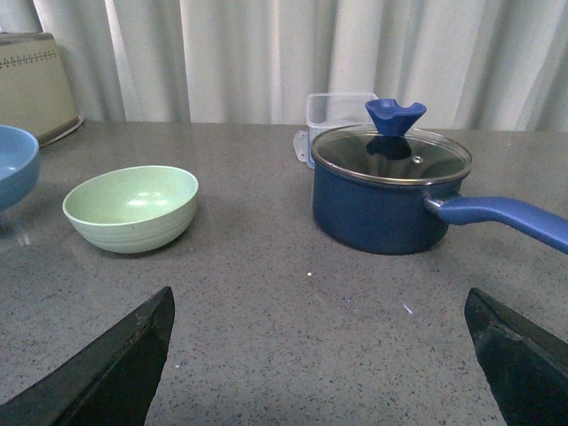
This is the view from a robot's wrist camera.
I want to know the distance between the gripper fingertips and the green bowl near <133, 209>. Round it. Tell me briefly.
Approximately 15 inches.
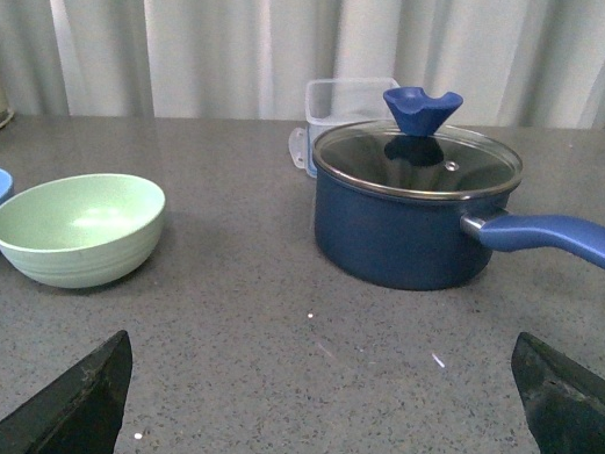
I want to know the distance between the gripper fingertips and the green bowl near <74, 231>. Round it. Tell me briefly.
Approximately 15 inches.
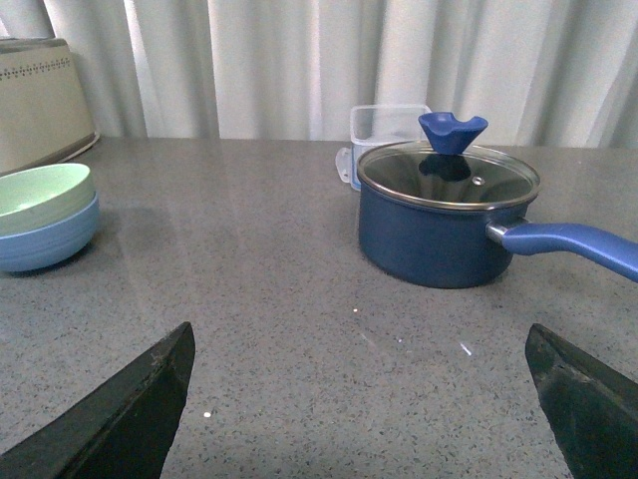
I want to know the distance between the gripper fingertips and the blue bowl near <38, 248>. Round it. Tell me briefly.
Approximately 15 inches.
